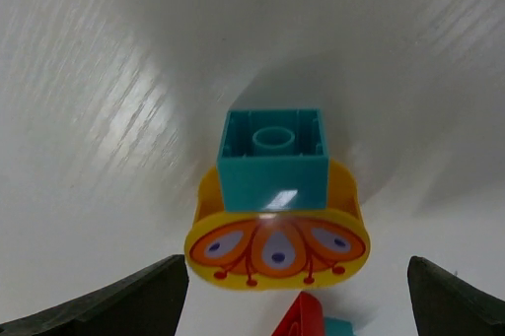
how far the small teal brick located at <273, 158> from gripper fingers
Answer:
That's about 5.4 centimeters.
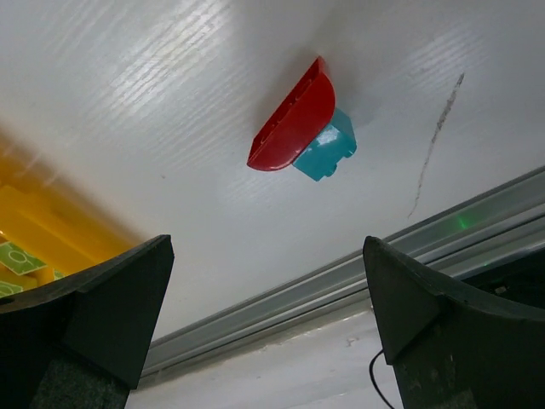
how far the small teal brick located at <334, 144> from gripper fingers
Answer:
That's about 6.5 centimeters.
